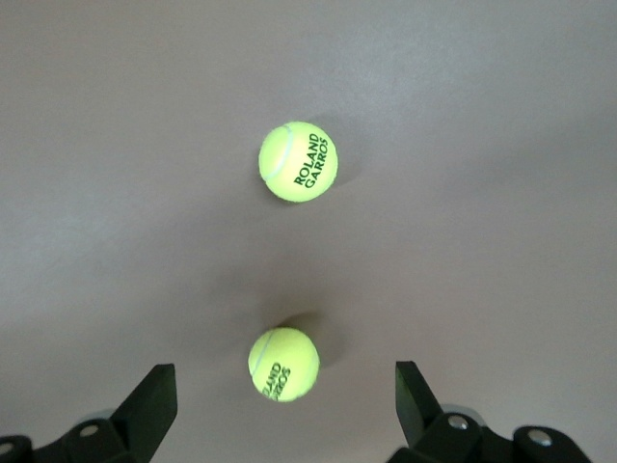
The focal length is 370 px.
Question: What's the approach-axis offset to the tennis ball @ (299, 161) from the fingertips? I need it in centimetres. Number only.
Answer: 14.7

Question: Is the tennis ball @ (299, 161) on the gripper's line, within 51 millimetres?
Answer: nope

